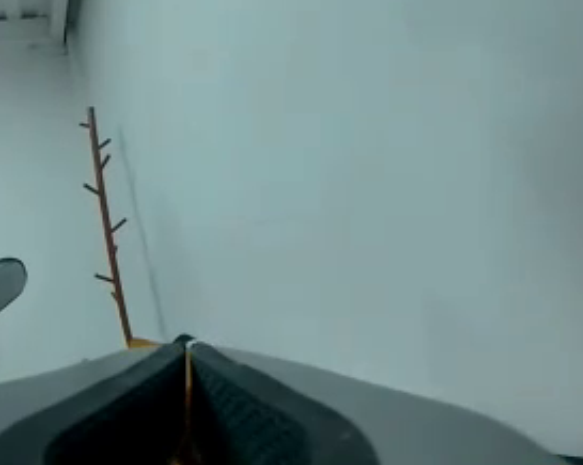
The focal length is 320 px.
1. Check: the surface at 338,167 nearer than 20 cm to camera? (Y/N)
N.
2. does the surface at 372,342 exceed 26 cm in distance from the camera
(Y/N)
Y.
3. How much depth separates the surface at 312,45 from the surface at 127,158?
86 cm.
4. Estimate the camera's range to the surface at 176,103.
91 cm.
5. From the camera, how far is the surface at 389,250?
54 cm.
6. depth from camera for the surface at 366,1
42 cm.
7. Next, the distance between the surface at 372,342 and the surface at 312,45.
54 cm.
